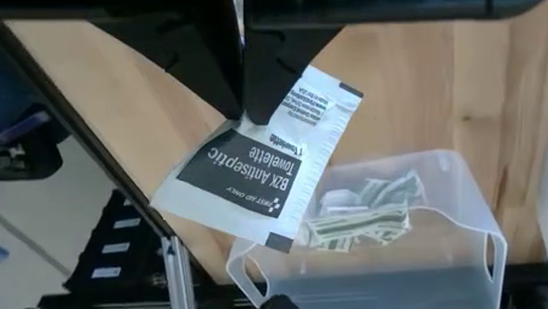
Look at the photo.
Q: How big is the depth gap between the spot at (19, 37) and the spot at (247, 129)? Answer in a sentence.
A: Seen from the camera, the spot at (19, 37) lies further off than the spot at (247, 129) by about 15.3 cm.
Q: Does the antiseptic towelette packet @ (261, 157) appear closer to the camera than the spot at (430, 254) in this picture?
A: Yes
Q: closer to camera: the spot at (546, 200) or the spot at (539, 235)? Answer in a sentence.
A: From the camera's viewpoint, the closer of the spot at (546, 200) and the spot at (539, 235) is the spot at (546, 200).
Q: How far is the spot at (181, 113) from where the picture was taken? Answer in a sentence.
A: From the viewpoint of this photo, the spot at (181, 113) is 30.0 cm away.
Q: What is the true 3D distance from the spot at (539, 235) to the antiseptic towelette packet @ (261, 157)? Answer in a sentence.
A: The direct distance between the spot at (539, 235) and the antiseptic towelette packet @ (261, 157) works out to 36.0 cm.
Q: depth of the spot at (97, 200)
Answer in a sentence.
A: The distance between the camera and the spot at (97, 200) comes out to 174.5 cm.
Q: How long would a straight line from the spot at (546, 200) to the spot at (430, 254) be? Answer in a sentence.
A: The straight-line distance between the spot at (546, 200) and the spot at (430, 254) is 12.9 cm.
